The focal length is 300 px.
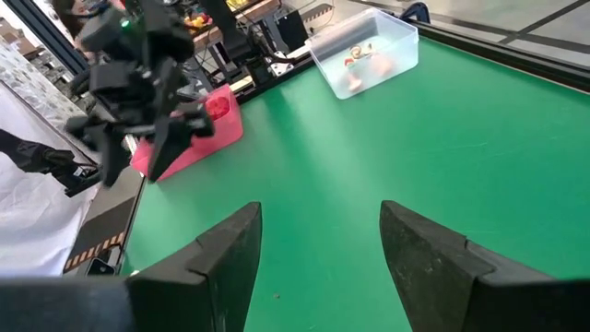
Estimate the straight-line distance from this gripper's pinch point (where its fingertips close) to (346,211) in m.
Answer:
0.300

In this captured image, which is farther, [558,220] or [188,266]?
[558,220]

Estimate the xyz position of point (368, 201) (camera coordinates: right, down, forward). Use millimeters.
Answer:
(97, 48, 397)

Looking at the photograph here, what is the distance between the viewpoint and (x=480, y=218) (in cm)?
31.8

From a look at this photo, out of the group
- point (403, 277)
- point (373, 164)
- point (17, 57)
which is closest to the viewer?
point (403, 277)

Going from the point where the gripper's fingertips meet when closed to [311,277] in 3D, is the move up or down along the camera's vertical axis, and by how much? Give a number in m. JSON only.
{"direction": "down", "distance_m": 0.112}

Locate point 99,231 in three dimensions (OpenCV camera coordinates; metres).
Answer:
(-1.649, 0.566, 2.526)

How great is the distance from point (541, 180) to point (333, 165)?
0.259 metres

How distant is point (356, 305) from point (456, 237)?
0.262 metres

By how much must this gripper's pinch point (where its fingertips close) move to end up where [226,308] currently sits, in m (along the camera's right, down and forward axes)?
(-0.026, 0.014, -0.040)

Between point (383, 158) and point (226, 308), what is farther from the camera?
point (383, 158)

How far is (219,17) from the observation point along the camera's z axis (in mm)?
662

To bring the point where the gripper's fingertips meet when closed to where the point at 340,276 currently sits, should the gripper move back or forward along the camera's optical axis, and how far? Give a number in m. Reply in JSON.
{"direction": "forward", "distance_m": 0.227}

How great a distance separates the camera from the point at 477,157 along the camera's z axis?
0.376 meters

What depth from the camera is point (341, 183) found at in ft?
1.457

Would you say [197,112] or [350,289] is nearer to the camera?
[350,289]

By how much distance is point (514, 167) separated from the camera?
0.344 meters

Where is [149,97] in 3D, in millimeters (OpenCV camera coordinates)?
(-181, -85, 376)

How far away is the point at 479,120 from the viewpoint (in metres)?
0.418

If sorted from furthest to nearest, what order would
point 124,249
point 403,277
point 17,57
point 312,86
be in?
point 17,57 → point 312,86 → point 124,249 → point 403,277

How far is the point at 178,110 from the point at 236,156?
25.8 cm

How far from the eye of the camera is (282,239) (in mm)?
411

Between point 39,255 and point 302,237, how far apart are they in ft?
9.440

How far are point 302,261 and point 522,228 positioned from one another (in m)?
0.234

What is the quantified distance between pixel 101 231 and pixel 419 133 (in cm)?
279.7

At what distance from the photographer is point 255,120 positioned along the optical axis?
2.337ft

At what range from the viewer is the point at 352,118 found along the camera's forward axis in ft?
1.812
